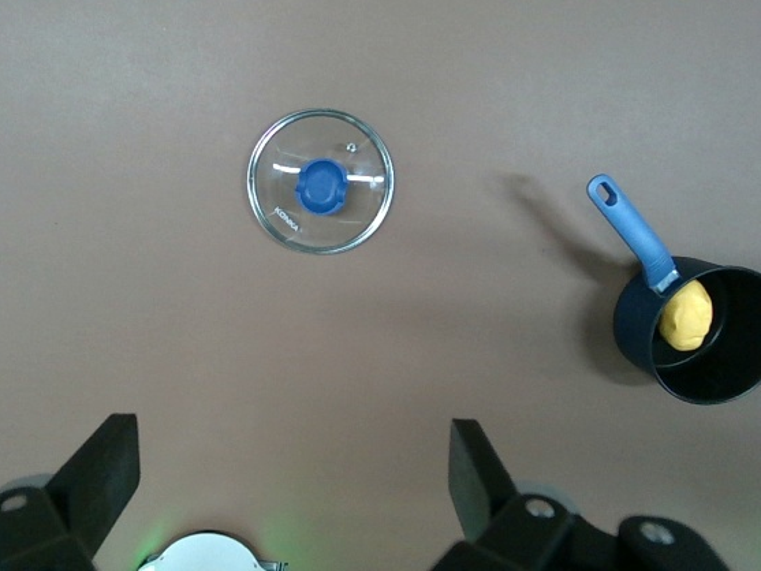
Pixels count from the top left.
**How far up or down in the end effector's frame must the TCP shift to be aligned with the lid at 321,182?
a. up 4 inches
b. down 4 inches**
a

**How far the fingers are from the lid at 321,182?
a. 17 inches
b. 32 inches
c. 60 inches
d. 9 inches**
a

